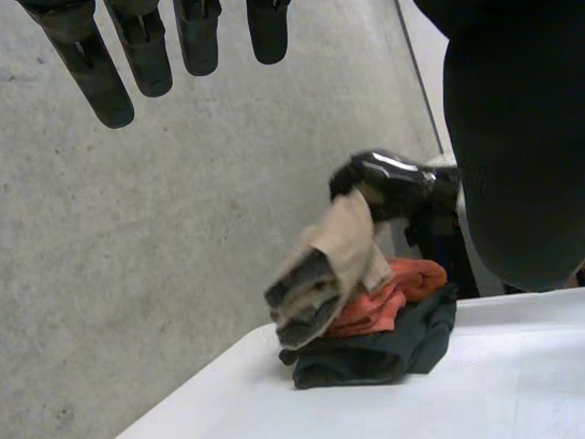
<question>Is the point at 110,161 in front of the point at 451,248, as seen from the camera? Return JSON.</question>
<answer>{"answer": true}</answer>
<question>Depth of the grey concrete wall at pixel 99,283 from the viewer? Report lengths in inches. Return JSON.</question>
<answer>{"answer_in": 26.0}</answer>
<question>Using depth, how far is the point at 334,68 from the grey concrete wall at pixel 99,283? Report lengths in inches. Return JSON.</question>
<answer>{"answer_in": 49.0}</answer>
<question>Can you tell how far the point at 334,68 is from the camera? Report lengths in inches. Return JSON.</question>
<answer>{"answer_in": 62.9}</answer>
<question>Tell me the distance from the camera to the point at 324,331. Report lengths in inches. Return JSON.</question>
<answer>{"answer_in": 22.7}</answer>
